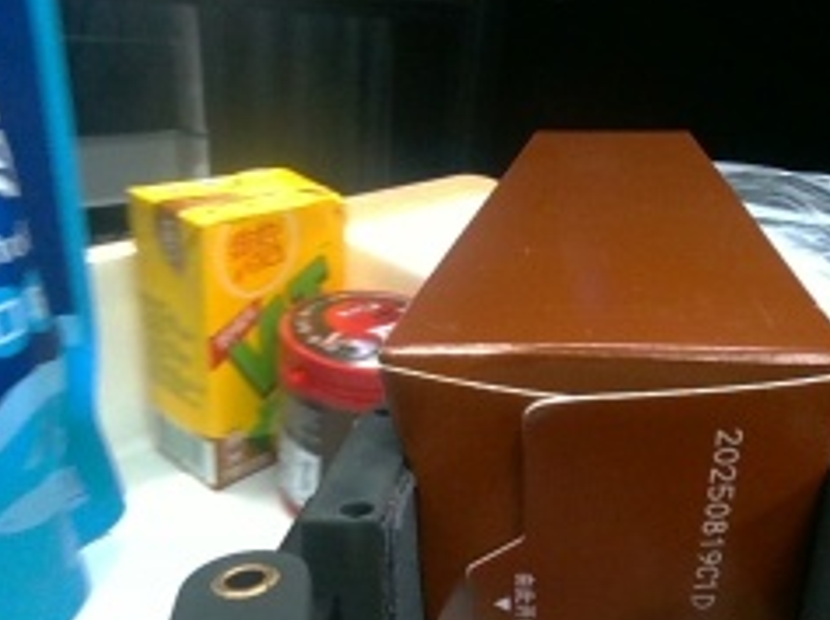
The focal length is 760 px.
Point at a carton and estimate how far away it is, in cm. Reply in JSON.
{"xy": [614, 425], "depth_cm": 7.6}
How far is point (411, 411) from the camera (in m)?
0.079
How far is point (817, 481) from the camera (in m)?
0.081
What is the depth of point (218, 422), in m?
0.279
